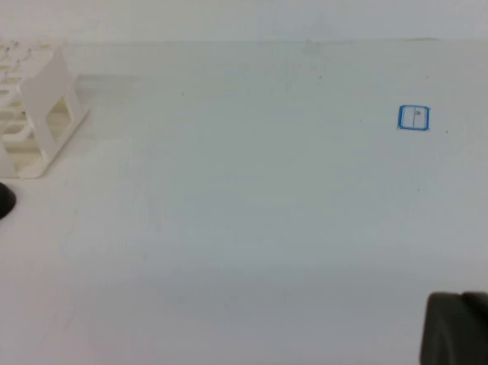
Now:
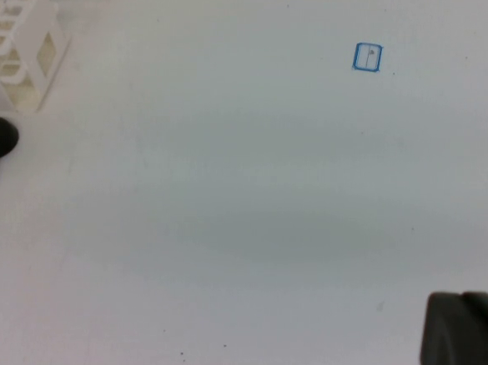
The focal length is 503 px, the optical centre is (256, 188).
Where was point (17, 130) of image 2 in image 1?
[15, 195]
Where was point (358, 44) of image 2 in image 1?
[401, 106]
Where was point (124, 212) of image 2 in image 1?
[127, 282]
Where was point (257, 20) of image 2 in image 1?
[288, 89]
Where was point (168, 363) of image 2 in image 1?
out of view
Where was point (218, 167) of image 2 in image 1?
[244, 229]
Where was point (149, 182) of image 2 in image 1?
[161, 247]
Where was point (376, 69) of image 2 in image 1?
[425, 128]
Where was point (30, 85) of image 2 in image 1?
[37, 151]
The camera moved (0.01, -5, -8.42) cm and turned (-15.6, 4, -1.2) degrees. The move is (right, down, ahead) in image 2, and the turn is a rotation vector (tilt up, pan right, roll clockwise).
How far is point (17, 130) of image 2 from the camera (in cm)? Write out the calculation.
In image 1: (15, 195)
Lens distortion: small
Corrected for the turn = (15, 195) rotated by (15.6, -4, 1.2) degrees = (-38, 47)
Disparity in y = 47 - 130 = -83 px
Pixels from centre = 47 - 188 = -141 px
Depth = (focal length * move down - pixels from centre * move ahead) / disparity = (503 * (-5) - (-141) * (-8.42)) / (-83) = (-2515 - 1187.22) / (-83) = -3702.22 / (-83) = 44.6 cm
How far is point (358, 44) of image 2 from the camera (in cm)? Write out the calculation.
In image 1: (401, 106)
Lens distortion: small
Corrected for the turn = (401, 106) rotated by (15.6, -4, 1.2) degrees = (377, -39)
Disparity in y = -39 - 44 = -83 px
Pixels from centre = -39 - 188 = -227 px
Depth = (focal length * move down - pixels from centre * move ahead) / disparity = (503 * (-5) - (-227) * (-8.42)) / (-83) = (-2515 - 1911.34) / (-83) = -4426.34 / (-83) = 53.3 cm
